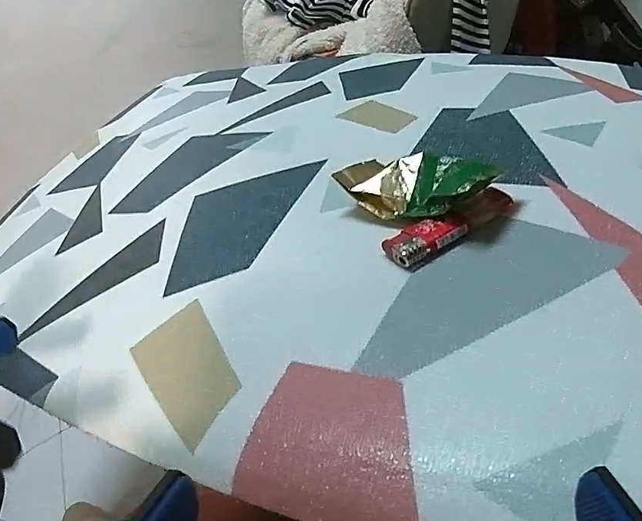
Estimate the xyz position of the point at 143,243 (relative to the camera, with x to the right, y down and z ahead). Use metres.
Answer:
(-0.140, -0.018, 0.356)

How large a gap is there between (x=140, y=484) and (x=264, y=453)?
72.4 centimetres

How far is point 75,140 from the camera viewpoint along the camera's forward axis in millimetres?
1175

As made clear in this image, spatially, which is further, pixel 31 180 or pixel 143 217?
pixel 31 180

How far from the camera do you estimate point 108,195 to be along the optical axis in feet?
1.52

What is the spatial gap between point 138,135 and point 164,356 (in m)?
0.45

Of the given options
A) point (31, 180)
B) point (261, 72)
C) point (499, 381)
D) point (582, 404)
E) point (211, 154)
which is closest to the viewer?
point (582, 404)

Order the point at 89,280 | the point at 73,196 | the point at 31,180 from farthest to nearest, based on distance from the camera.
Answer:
the point at 31,180 > the point at 73,196 > the point at 89,280

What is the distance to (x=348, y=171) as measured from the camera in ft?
0.99

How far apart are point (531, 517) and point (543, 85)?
442 millimetres

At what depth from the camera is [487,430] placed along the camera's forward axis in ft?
0.55

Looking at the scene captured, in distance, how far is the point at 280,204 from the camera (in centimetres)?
34.1

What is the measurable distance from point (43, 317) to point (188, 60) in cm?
105.9

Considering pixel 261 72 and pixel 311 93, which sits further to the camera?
pixel 261 72

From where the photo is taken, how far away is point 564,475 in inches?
5.60

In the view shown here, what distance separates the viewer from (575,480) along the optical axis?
13.9 cm

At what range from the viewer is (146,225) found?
37.8 cm

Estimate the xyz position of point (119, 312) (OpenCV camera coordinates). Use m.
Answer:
(-0.135, 0.029, 0.295)

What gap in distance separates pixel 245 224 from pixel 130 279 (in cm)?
9.2

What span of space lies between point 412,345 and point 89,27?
48.97 inches

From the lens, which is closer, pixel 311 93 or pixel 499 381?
pixel 499 381

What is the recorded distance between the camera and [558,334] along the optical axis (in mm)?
193

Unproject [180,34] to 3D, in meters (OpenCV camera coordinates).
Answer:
(-0.390, -0.621, 1.137)
